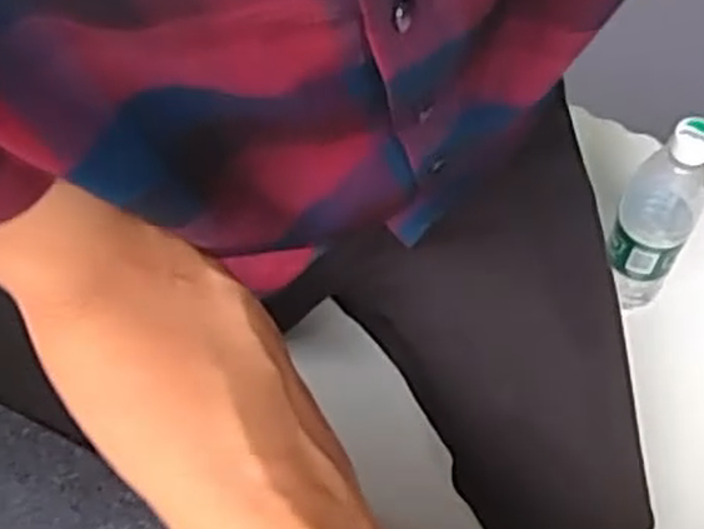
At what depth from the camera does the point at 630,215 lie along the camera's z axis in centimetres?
77.3

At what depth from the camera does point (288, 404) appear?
1.181ft

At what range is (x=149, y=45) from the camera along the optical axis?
0.29 m

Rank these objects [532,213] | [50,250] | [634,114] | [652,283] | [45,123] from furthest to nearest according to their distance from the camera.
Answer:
[634,114]
[652,283]
[532,213]
[50,250]
[45,123]

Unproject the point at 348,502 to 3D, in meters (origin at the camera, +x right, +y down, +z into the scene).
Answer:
(-0.001, 0.088, 0.335)

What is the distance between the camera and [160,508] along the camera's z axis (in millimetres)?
352

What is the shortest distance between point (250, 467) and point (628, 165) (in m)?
0.75

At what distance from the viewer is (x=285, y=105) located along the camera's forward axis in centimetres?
35.3

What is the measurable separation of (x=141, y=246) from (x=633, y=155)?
2.366 ft

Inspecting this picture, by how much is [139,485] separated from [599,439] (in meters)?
0.39

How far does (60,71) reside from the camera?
1.014 ft

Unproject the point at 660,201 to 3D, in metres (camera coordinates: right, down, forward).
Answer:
(0.268, -0.054, 0.780)

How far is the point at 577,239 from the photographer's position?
630 mm

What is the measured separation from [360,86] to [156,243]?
0.363ft

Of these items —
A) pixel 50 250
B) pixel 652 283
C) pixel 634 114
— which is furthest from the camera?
pixel 634 114

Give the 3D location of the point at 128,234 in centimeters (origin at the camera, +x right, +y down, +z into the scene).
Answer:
(-8.9, -1.2, 37.5)

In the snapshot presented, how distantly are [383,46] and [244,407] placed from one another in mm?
143

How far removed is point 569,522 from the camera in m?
0.65

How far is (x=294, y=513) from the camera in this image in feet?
1.05

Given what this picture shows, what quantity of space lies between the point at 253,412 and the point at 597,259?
0.36 m

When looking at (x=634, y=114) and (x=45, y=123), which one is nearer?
(x=45, y=123)

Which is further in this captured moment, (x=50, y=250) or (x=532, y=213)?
(x=532, y=213)
